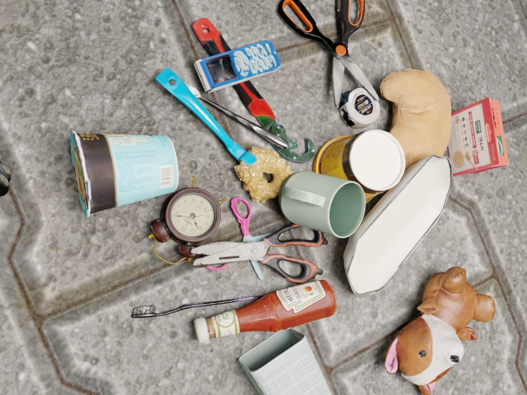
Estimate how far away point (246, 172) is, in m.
0.718
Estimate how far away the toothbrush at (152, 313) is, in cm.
72.2
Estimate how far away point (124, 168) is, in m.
0.615
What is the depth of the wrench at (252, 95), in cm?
78.3
